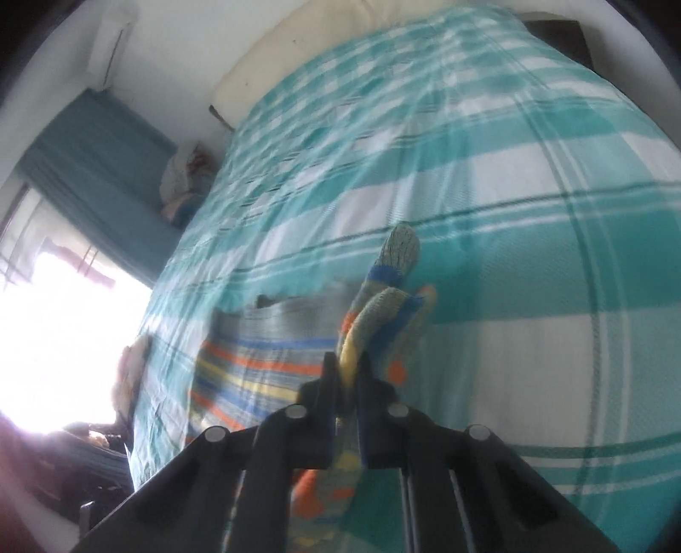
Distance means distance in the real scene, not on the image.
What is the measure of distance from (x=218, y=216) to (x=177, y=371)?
630 millimetres

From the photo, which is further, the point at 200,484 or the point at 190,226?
the point at 190,226

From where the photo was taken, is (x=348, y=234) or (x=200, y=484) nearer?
(x=200, y=484)

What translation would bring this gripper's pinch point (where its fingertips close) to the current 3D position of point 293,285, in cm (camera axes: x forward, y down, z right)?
(17.4, -4.3, -5.8)

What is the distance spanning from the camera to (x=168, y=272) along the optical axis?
1057 millimetres

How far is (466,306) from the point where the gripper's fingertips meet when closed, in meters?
0.091

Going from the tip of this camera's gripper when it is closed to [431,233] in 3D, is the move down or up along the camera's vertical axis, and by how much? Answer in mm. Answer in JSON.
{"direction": "up", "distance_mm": 86}

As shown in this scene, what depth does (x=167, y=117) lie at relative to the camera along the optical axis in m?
1.547

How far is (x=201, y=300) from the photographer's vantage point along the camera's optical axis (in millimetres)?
525

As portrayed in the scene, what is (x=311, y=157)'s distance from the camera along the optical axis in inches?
21.85

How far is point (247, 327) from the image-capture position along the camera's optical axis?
31.2cm

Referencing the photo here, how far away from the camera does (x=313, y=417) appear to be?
0.076 meters

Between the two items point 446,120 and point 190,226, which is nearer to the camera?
point 446,120

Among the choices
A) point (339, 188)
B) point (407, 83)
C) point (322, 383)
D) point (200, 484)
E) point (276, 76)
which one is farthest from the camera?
point (276, 76)

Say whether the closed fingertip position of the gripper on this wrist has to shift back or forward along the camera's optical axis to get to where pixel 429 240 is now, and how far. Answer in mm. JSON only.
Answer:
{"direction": "forward", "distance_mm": 78}

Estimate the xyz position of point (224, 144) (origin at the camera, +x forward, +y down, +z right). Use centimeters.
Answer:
(175.4, -121.2, -97.5)

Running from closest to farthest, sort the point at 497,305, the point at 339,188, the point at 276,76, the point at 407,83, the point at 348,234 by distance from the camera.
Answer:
the point at 497,305 → the point at 348,234 → the point at 339,188 → the point at 407,83 → the point at 276,76

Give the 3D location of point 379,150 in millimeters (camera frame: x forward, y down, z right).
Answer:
(349, -211, 56)

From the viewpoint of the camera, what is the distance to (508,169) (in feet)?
0.610

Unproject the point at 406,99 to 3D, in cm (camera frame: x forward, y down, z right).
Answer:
(41.1, -38.7, 13.0)

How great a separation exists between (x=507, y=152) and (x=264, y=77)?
148.5cm

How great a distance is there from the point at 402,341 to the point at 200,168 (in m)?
2.415

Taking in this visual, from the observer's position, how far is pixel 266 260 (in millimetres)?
390

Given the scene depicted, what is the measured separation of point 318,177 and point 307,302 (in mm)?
302

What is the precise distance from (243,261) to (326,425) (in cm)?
42.9

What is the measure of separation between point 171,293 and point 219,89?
4.645ft

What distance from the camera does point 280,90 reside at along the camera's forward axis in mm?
1024
